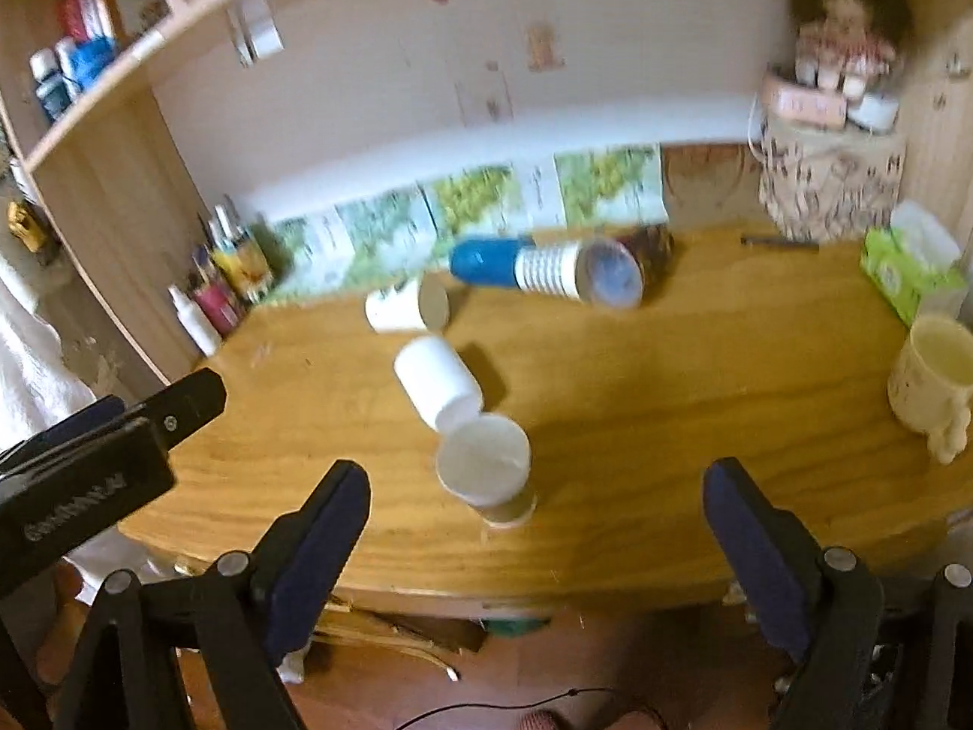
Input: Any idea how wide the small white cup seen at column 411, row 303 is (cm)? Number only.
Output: 5.9
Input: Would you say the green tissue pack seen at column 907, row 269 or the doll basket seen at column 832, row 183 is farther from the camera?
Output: doll basket
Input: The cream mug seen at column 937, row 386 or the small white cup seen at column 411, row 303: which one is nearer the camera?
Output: cream mug
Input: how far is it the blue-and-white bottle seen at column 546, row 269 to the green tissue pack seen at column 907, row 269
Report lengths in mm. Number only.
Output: 435
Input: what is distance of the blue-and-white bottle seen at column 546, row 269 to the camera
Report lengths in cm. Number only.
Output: 53.7
